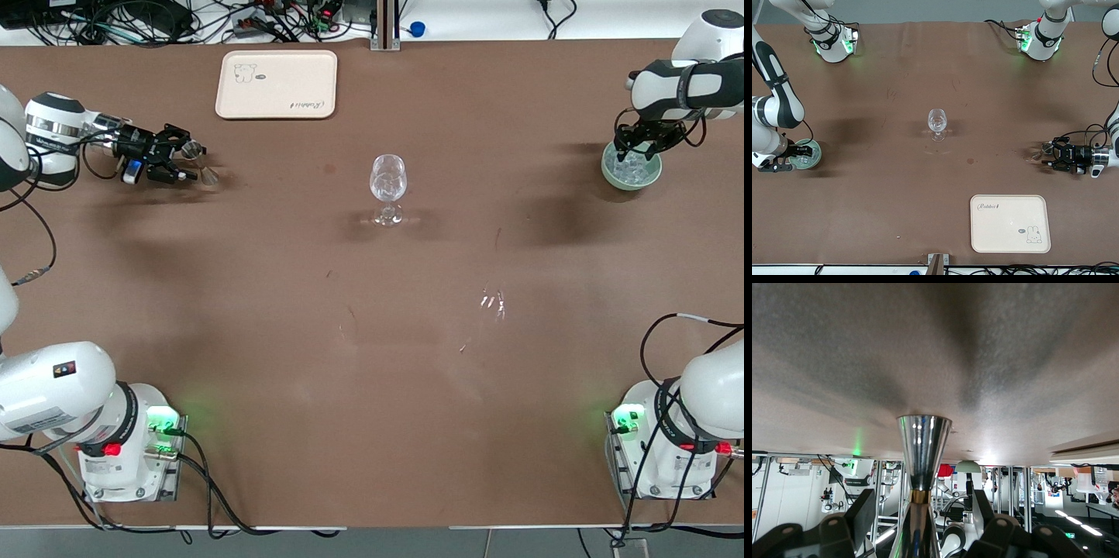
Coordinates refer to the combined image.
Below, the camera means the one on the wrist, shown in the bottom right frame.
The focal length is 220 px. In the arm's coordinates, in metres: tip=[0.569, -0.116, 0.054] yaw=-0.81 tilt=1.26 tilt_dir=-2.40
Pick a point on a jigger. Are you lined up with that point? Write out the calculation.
Jigger: pixel (923, 455)
Going straight down, the gripper lands at: (925, 425)
Error right in the picture ≈ 0.000 m
Error up in the picture ≈ 0.022 m (measured in the arm's xy plane; from this camera angle, the point appears below the landing spot)
Picture right, in the arm's axes = (cos(yaw), sin(yaw)) = (cos(-0.81), sin(-0.81)) = (0.689, -0.724)
Picture up, in the arm's axes = (-sin(yaw), cos(yaw)) = (0.724, 0.689)
Move = error right · picture right + error up · picture up = 0.000 · (0.689, -0.724) + 0.022 · (0.724, 0.689) = (0.016, 0.015) m
Target = tip + move = (0.569, -0.116) + (0.016, 0.015) = (0.585, -0.101) m
Distance to move = √(0.016² + 0.015²) = 0.022 m
Lined up (within 0.02 m)? 0.022 ≥ 0.02, so no
